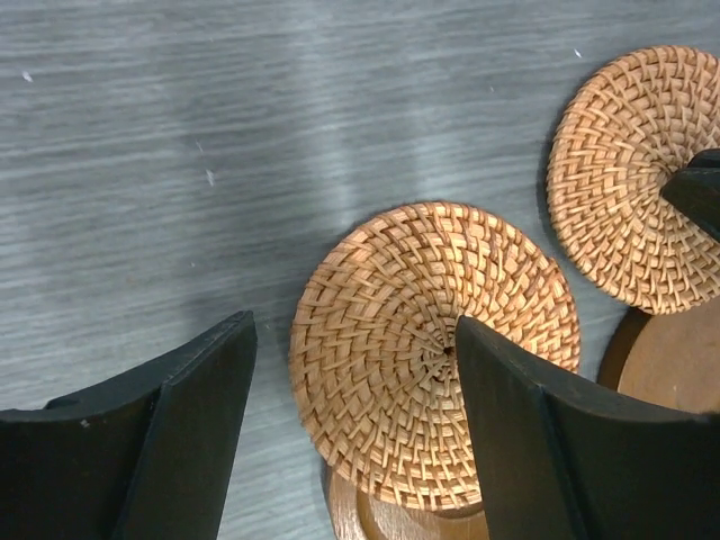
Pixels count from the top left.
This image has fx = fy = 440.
Operator: Distance from the point at (672, 33) to the point at (479, 244)?
[A] 74 mm [B] 166 mm [C] 111 mm [D] 50 mm
Robot: [C]
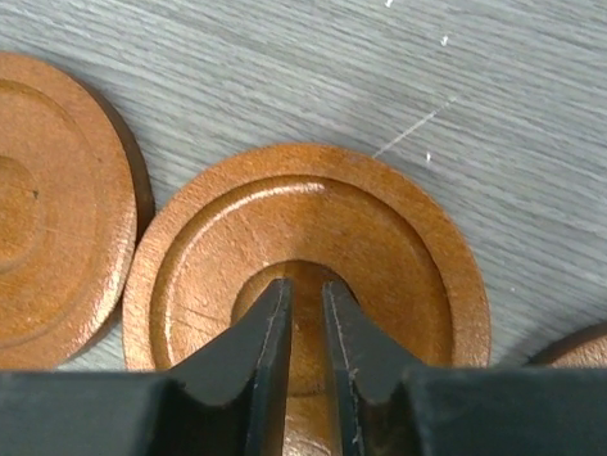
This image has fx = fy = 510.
Operator: Distance from the point at (262, 311) to the point at (58, 197)?
[A] 321 mm [B] 171 mm [C] 49 mm [D] 91 mm
Robot: [D]
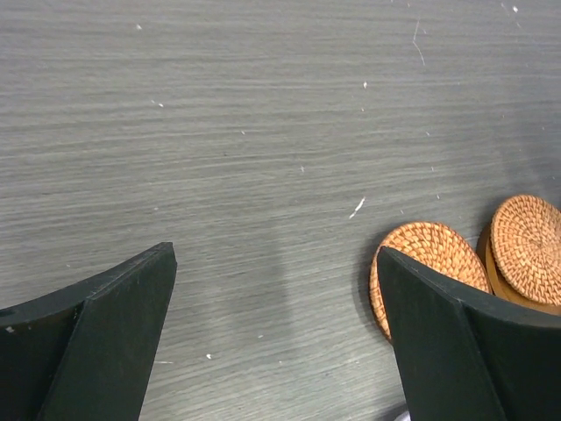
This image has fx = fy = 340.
Operator: Distance from the point at (443, 82) to the point at (94, 292)?
[A] 1360 mm [B] 194 mm [C] 371 mm [D] 711 mm
Robot: [C]
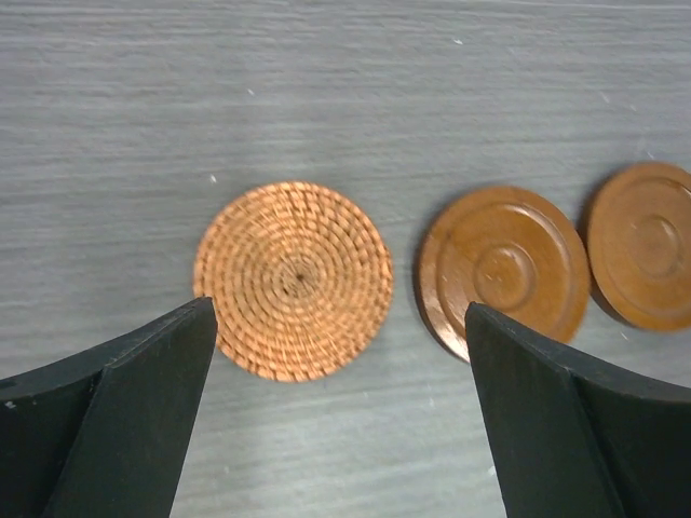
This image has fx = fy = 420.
Operator: Distance from the point at (64, 380) to the point at (347, 53)?
[A] 109 mm [B] 229 mm
Robot: [B]
